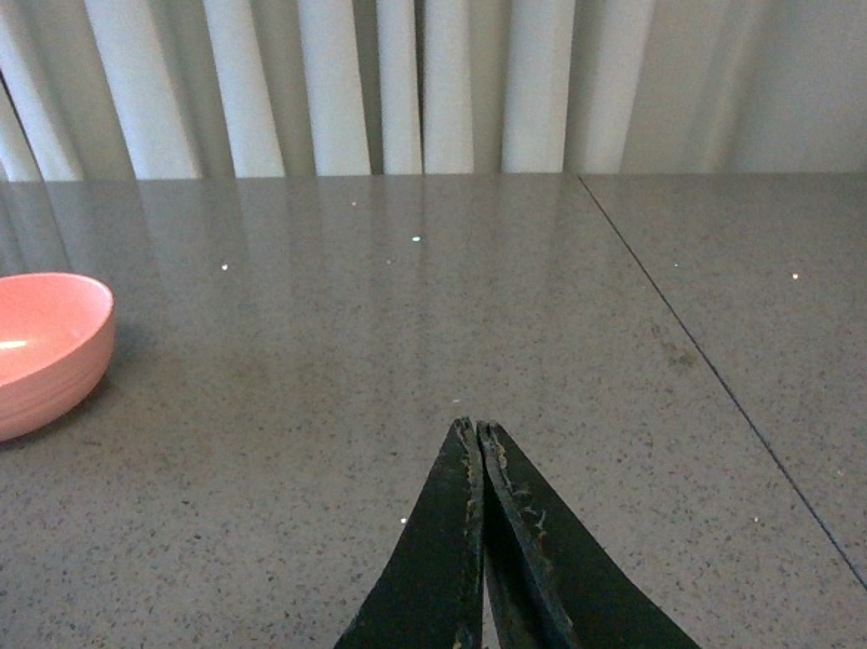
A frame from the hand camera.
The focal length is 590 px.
The off-center distance of the bowl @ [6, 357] from the gripper centerline is 272 millimetres to the left.
The approach depth from the fingertips to the bowl is about 238 millimetres.
